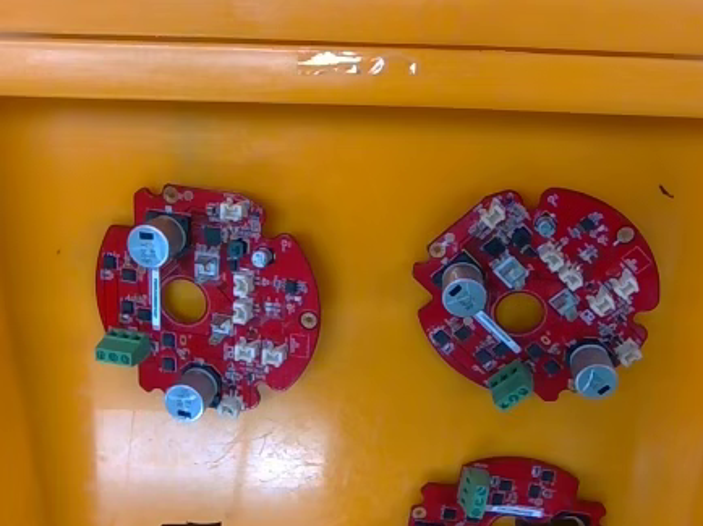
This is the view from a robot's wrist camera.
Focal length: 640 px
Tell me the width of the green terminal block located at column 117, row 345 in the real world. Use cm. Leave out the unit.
1.4
